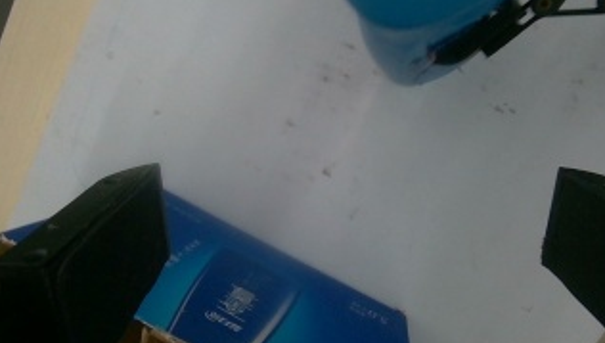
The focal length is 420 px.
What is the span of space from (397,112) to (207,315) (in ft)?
0.67

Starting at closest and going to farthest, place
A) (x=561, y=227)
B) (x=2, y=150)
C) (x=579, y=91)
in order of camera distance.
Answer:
(x=561, y=227)
(x=579, y=91)
(x=2, y=150)

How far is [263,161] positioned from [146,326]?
0.17 metres

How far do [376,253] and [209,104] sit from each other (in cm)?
18.9

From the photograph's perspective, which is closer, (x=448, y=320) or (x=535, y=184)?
(x=535, y=184)

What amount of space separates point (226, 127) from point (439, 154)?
0.581 ft

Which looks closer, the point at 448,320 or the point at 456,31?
the point at 456,31

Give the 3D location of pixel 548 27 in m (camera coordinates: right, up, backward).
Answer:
(0.186, 0.108, -0.302)

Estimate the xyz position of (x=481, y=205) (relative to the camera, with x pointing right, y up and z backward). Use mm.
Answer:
(144, -28, -332)

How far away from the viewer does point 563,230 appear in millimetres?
89

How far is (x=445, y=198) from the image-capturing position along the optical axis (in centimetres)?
33.5

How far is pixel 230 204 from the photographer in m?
0.36

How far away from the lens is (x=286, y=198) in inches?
14.01

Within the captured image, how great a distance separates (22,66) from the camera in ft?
1.24

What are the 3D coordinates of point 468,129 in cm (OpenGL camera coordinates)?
(13.1, 3.3, -32.4)

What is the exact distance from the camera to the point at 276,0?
0.33m

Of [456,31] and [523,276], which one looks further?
[523,276]

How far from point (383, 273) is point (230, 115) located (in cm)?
18.5

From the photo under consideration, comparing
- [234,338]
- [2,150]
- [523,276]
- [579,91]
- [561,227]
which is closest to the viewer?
[561,227]

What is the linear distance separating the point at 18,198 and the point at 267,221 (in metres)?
0.24

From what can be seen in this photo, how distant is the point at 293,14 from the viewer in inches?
13.01

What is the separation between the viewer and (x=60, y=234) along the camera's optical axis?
6.7 centimetres

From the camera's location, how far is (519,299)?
33.9 centimetres
